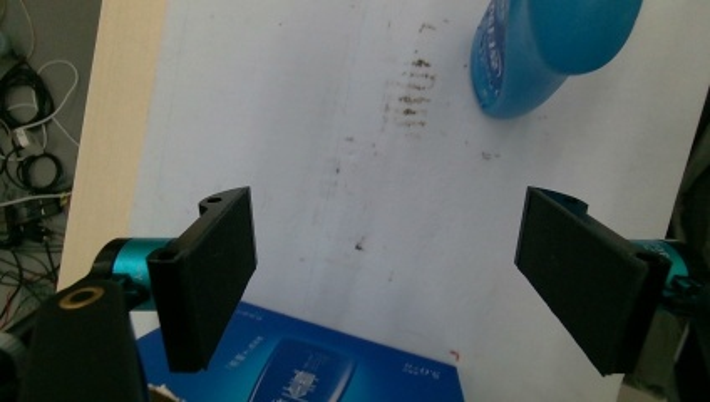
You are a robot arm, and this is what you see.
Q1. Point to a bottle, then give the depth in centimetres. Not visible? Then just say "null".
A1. (545, 51), 18.1 centimetres

